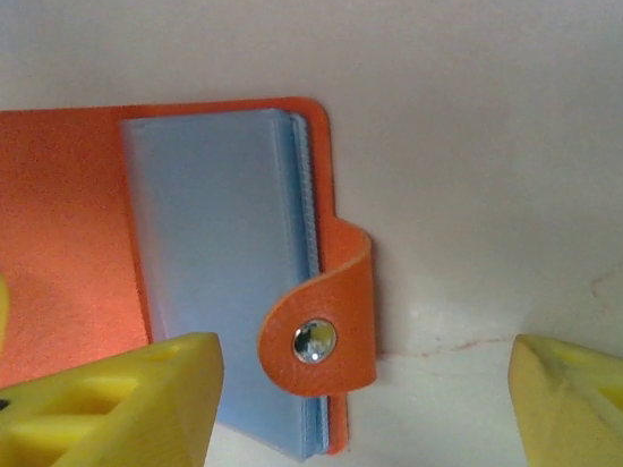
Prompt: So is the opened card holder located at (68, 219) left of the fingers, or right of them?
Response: left

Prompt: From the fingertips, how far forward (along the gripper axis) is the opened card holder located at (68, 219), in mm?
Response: 47 mm

